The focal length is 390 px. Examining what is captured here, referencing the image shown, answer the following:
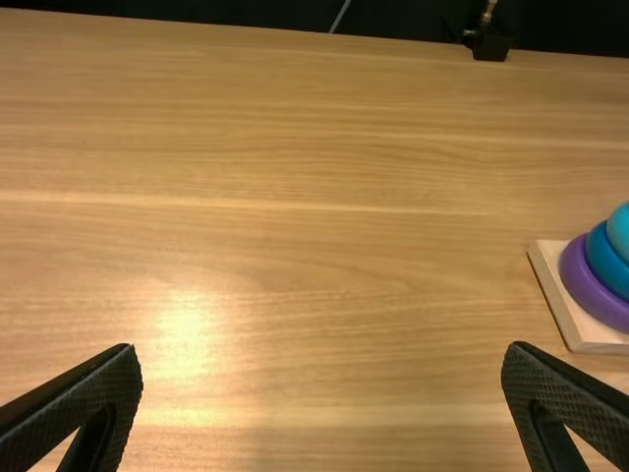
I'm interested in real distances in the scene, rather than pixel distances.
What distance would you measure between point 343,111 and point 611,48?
49.7cm

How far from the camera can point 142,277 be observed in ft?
0.853

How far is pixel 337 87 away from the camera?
0.451 metres

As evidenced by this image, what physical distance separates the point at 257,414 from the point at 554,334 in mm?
203

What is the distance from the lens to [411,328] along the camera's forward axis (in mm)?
253

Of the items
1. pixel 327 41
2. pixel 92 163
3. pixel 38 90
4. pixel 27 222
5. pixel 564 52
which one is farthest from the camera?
pixel 564 52

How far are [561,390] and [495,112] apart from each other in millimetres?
448

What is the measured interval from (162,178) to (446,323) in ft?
0.826

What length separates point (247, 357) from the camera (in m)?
0.231

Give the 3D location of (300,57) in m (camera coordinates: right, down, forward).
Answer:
(-0.023, -0.227, 0.491)

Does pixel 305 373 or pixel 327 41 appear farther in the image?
pixel 327 41

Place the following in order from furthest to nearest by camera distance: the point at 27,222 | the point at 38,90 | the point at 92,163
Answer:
1. the point at 38,90
2. the point at 92,163
3. the point at 27,222

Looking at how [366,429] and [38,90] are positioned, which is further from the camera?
[38,90]

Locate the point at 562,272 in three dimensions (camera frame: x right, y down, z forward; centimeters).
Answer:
(16.9, 2.7, 26.3)

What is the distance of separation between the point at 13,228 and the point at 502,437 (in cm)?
35.1

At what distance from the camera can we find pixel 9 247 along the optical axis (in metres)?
0.266

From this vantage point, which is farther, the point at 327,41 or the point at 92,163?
the point at 327,41

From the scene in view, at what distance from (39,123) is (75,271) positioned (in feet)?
0.626

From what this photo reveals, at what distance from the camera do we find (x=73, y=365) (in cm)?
21.8

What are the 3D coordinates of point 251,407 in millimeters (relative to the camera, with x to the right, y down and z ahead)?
(-37, 96, 212)

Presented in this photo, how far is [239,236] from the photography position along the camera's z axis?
29.1cm

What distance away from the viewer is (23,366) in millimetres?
215

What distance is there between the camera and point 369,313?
0.847 feet
